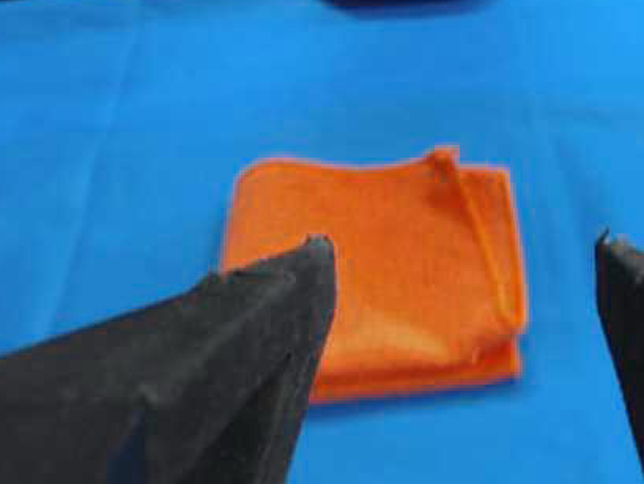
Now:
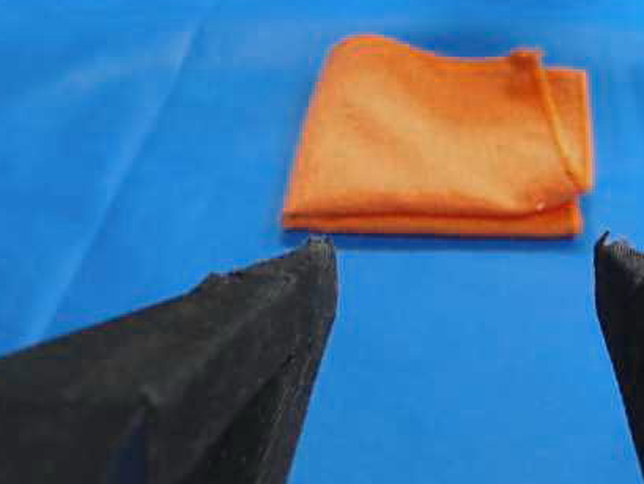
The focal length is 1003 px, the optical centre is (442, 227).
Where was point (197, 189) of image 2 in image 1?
hidden
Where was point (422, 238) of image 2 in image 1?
[356, 401]
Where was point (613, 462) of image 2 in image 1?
out of view
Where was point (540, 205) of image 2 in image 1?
[476, 347]
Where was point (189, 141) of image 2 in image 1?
[99, 308]
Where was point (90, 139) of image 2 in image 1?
out of view
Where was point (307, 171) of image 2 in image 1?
hidden
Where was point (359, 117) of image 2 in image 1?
hidden
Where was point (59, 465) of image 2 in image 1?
on the gripper
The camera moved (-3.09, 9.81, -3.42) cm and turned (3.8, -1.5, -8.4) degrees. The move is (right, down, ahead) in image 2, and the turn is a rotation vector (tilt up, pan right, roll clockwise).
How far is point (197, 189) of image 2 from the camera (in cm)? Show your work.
Match in image 1: hidden, so can't triangulate
Depth ≈ 51.4 cm
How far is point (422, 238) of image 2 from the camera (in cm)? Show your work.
Match in image 1: (356, 401)
Lens distortion: small
With the camera's turn undone = (356, 401) rotated by (-3.8, 1.5, 8.4) degrees = (352, 457)
Parallax in y = 457 − 238 = 219 px
Pixels from centre = 457 − 227 = 230 px
Depth = (focal length × move down − pixels from centre × move ahead) ÷ parallax = (1003 × 9.81 − 230 × (-3.42)) ÷ 219 = (9839.43 − (-786.6)) ÷ 219 = 10626.03 ÷ 219 = 48.5 cm
